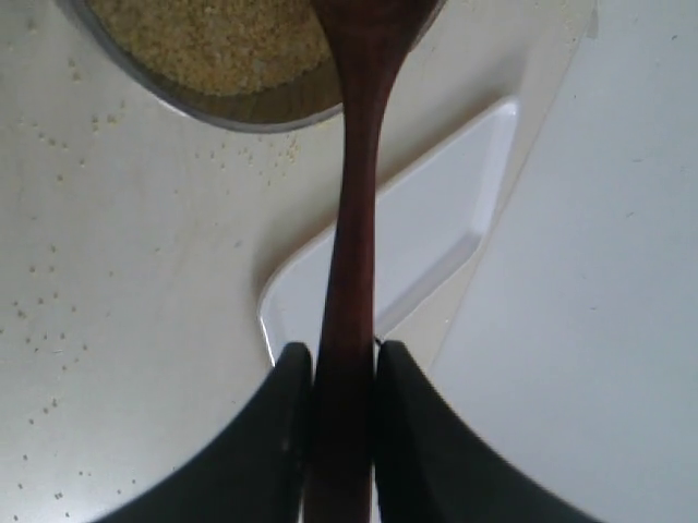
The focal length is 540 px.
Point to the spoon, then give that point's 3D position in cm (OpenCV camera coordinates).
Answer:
(354, 195), at (0.2, -0.9, 11.3)

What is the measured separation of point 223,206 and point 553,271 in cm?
40.5

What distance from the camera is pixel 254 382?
0.376m

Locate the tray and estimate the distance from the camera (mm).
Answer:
(436, 241), 480 mm

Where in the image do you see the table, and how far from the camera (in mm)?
(121, 272), 232 mm

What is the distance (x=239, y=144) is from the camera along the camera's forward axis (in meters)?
0.241

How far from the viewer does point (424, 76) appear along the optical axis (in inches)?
12.65

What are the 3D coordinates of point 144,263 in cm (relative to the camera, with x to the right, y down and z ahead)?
(-8.9, 1.1, 23.8)

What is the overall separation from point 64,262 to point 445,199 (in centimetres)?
30.4

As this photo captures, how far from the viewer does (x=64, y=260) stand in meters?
0.208

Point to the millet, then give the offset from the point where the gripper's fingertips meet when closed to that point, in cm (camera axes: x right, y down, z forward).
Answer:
[207, 39], offset (-3.7, -8.5, 2.5)

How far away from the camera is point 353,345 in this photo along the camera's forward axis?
10.4 centimetres

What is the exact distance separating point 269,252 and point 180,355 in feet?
0.243

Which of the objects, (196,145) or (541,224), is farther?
(541,224)

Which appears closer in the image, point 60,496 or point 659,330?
point 60,496

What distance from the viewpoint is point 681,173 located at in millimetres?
440

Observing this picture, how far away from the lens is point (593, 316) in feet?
1.753

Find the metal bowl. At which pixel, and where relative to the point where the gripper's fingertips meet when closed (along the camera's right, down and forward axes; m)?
(257, 119), offset (-0.024, -0.066, 0.031)

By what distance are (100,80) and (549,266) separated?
0.480 m

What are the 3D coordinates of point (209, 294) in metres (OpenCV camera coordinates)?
(-0.072, 0.030, 0.284)

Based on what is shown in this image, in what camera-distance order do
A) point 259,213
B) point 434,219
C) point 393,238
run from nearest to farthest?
point 259,213
point 393,238
point 434,219

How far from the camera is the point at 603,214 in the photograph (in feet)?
1.631
